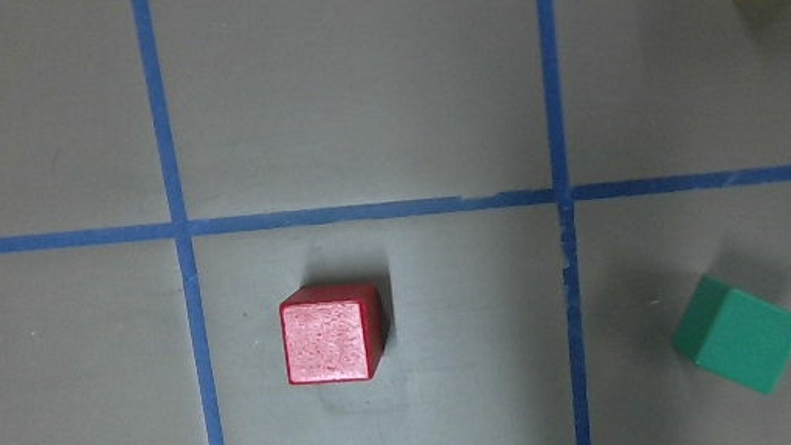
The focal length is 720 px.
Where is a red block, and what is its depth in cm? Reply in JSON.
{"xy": [334, 323], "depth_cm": 40.7}
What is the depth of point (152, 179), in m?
0.442
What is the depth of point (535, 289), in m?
0.454
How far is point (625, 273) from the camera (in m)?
0.452
